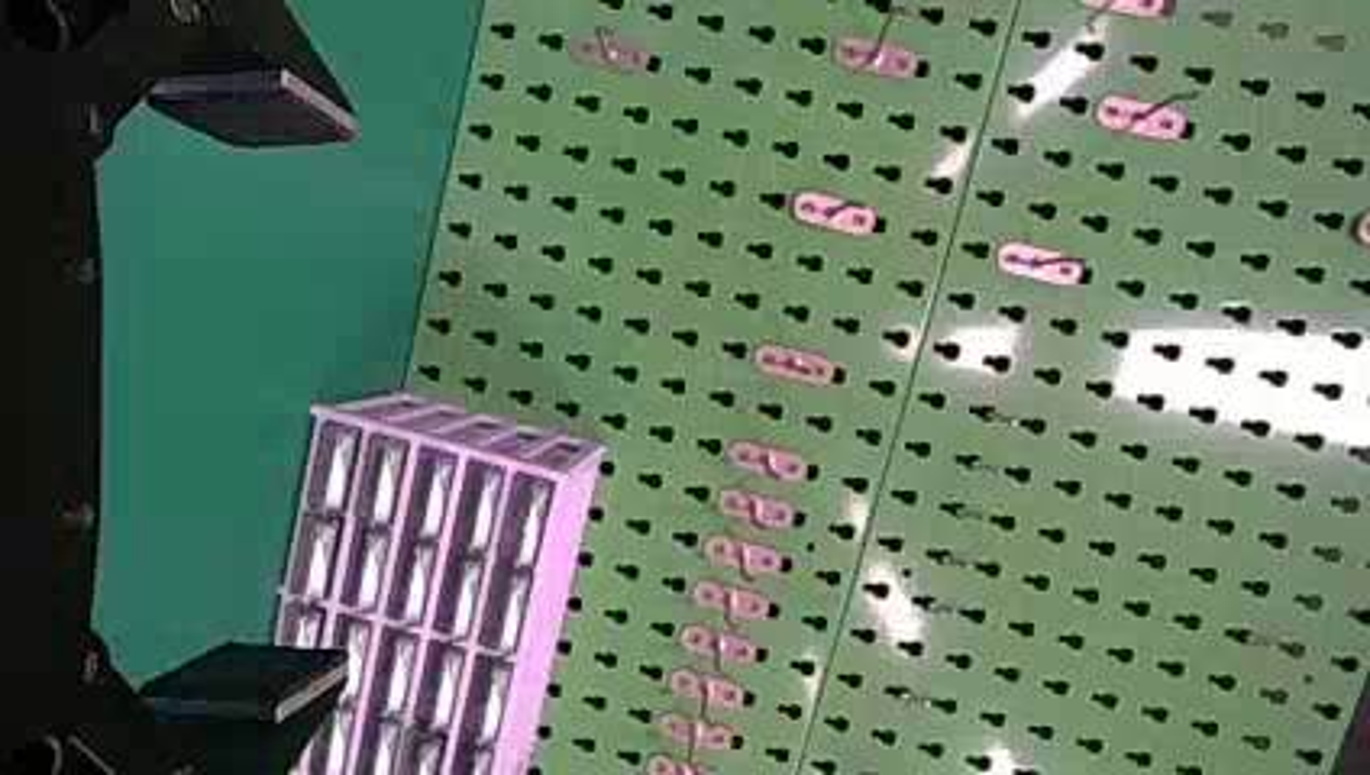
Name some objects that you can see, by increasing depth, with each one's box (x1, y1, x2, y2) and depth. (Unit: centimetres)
1. purple drawer organizer: [275, 394, 604, 775]; 57.3 cm
2. pink pegboard hook: [1095, 94, 1199, 142]; 64.2 cm
3. pink pegboard hook: [834, 6, 918, 78]; 65.4 cm
4. pink pegboard hook: [998, 242, 1086, 287]; 66.2 cm
5. green metal pegboard: [410, 0, 1370, 775]; 66.6 cm
6. pink pegboard hook: [792, 191, 876, 236]; 66.9 cm
7. pink pegboard hook: [569, 26, 649, 74]; 67.7 cm
8. pink pegboard hook: [753, 346, 843, 388]; 68.7 cm
9. pink pegboard hook: [727, 442, 808, 481]; 69.8 cm
10. pink pegboard hook: [717, 488, 798, 530]; 70.3 cm
11. pink pegboard hook: [704, 536, 788, 581]; 70.8 cm
12. pink pegboard hook: [695, 581, 772, 626]; 71.4 cm
13. pink pegboard hook: [682, 623, 759, 662]; 72.2 cm
14. pink pegboard hook: [669, 668, 746, 710]; 72.5 cm
15. pink pegboard hook: [659, 714, 737, 759]; 73.1 cm

